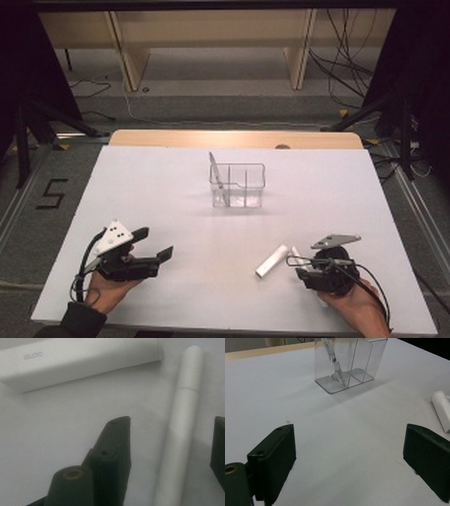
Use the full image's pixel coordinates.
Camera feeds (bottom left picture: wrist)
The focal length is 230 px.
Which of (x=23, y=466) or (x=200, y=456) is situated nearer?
(x=200, y=456)

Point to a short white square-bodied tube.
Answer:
(79, 350)

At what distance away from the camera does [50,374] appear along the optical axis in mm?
133

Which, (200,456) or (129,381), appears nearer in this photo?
(200,456)

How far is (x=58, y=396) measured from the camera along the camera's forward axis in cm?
14.6

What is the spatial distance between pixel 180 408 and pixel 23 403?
3.68 inches

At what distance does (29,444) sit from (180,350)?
104 millimetres

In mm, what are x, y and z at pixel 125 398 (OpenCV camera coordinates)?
(8, -14, 136)

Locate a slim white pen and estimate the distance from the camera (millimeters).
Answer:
[181, 434], 116 millimeters

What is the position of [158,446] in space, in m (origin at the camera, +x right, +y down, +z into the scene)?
(0.025, 0.013, 0.124)

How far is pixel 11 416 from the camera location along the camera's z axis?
0.149m

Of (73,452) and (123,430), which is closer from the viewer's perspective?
(123,430)

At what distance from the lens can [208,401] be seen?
0.124 m

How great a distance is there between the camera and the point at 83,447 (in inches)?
5.25

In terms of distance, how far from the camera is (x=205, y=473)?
4.48 inches

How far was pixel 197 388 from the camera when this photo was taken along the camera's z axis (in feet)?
0.396

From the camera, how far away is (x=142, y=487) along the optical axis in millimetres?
120

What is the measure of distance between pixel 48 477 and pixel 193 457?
78 mm

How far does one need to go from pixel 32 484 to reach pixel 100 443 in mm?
71
